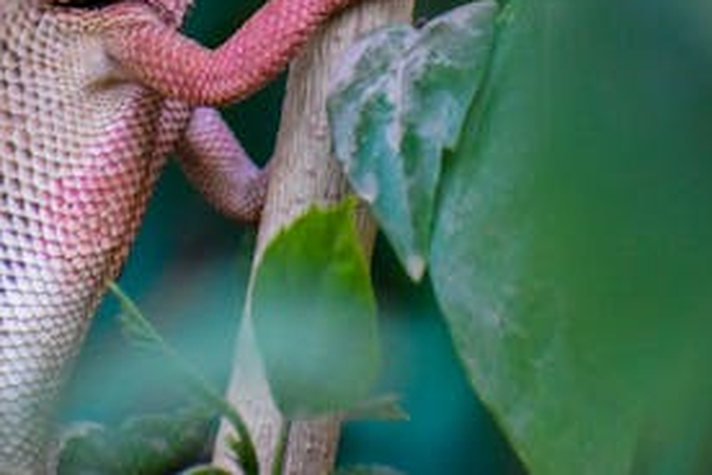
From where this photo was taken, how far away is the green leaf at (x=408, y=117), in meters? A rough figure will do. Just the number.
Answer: 0.24
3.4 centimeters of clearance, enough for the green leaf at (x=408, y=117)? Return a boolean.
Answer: true
